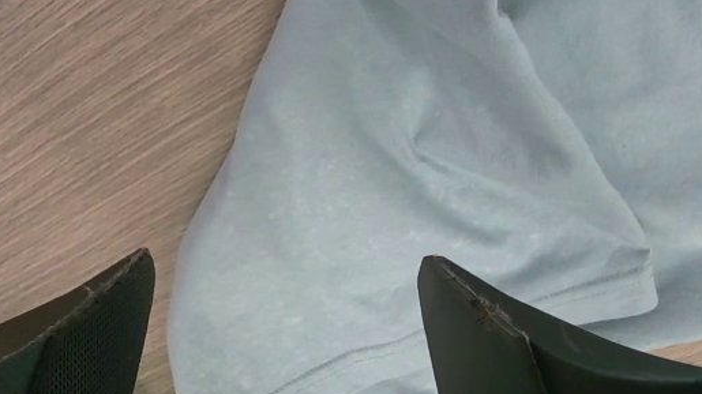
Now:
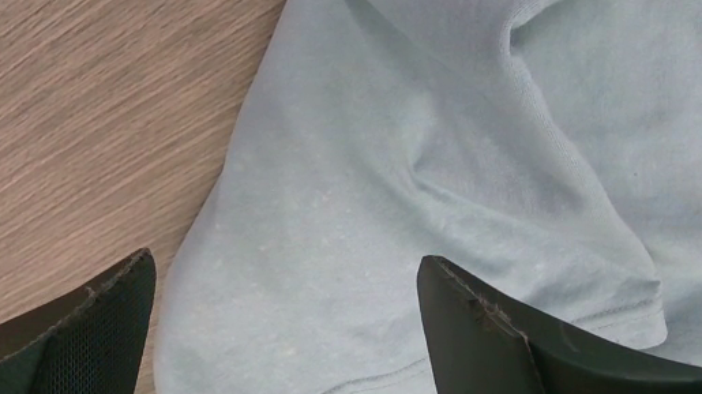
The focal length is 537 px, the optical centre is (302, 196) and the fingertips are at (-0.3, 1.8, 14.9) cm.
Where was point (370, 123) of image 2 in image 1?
[372, 95]
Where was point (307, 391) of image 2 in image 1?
[313, 359]
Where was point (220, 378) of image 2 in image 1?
[230, 343]
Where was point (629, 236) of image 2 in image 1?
[619, 205]
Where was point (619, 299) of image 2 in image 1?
[611, 267]
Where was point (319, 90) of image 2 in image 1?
[325, 63]
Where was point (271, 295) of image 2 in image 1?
[280, 262]
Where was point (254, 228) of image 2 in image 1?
[263, 196]
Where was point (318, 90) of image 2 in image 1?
[324, 63]
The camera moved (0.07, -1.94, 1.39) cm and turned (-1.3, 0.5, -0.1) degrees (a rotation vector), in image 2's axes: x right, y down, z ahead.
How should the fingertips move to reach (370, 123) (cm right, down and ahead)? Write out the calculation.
Same point in image 1: (372, 95)
Lens distortion: small
With the camera's turn undone = (372, 95) rotated by (1.3, -0.5, 0.1) degrees = (368, 83)
Disparity in y = 83 - 123 = -40 px
Pixels from centre = 83 - 196 = -113 px
Depth = (focal length * move down - pixels from centre * move ahead) / disparity = (537 * (-1.94) - (-113) * 1.39) / (-40) = (-1041.78 - (-157.07)) / (-40) = -884.71 / (-40) = 22.1 cm
Right of the camera = (x - centre x) * depth / focal length = (370 - 302) * 22.1 / 537 = 2.8 cm
Down from the camera = (y - centre y) * depth / focal length = (123 - 196) * 22.1 / 537 = -3.0 cm
Offset = (right, down, depth) - fingertips = (2.8, -3.0, 22.1) - (-0.3, 1.8, 14.9) = (3.1, -4.8, 7.2) cm
Would closing now pinch that exact spot? no
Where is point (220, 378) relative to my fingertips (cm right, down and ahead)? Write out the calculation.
Same point in image 1: (230, 343)
Lens distortion: small
With the camera's turn undone = (230, 343) rotated by (1.3, -0.5, 0.1) degrees = (225, 330)
Disparity in y = 330 - 378 = -48 px
Pixels from centre = 330 - 196 = 134 px
Depth = (focal length * move down - pixels from centre * move ahead) / disparity = (537 * (-1.94) - 134 * 1.39) / (-48) = (-1041.78 - 186.26) / (-48) = -1228.04 / (-48) = 25.6 cm
Right of the camera = (x - centre x) * depth / focal length = (220 - 302) * 25.6 / 537 = -3.9 cm
Down from the camera = (y - centre y) * depth / focal length = (378 - 196) * 25.6 / 537 = 8.7 cm
Offset = (right, down, depth) - fingertips = (-3.9, 8.7, 25.6) - (-0.3, 1.8, 14.9) = (-3.6, 6.9, 10.7) cm
Would closing now pinch that exact spot? no
